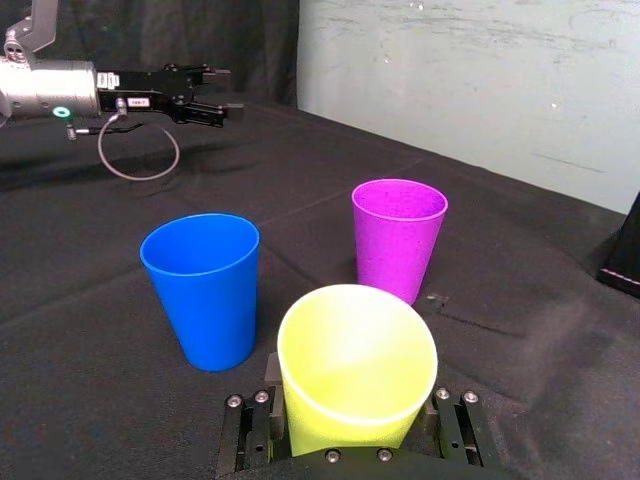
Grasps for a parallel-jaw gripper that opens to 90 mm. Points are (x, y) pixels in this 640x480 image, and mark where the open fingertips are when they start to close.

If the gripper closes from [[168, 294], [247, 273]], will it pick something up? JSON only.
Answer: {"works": false, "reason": "too_narrow"}

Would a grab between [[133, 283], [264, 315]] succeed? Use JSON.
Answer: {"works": true}

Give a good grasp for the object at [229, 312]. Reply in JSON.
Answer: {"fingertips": [[132, 298], [279, 269]]}

